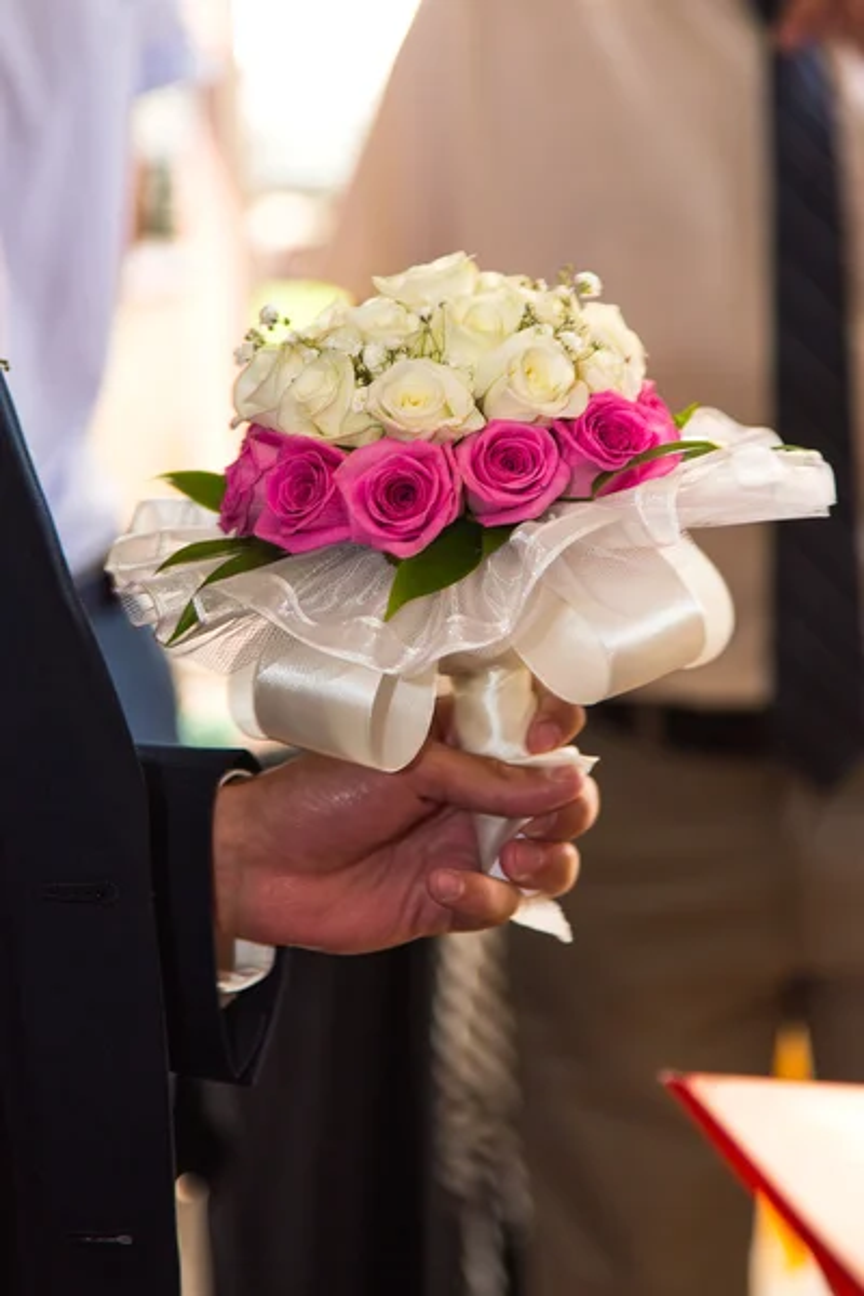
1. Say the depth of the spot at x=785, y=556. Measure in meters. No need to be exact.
approx. 1.39 m
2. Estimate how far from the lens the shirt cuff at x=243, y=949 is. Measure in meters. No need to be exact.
approx. 1.08 m
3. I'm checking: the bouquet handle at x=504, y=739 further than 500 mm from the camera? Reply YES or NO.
YES
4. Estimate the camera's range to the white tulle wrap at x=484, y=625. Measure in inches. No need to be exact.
approx. 35 in
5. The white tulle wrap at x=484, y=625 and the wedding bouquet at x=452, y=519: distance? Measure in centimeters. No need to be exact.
approx. 5 cm
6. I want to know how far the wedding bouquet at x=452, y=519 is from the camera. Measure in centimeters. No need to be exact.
approx. 91 cm
